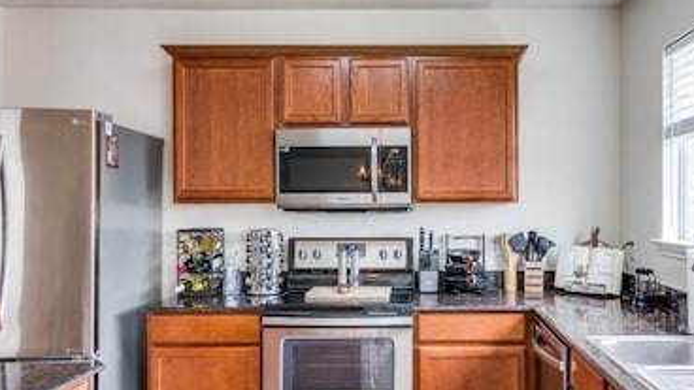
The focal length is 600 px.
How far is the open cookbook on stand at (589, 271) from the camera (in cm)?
317.4
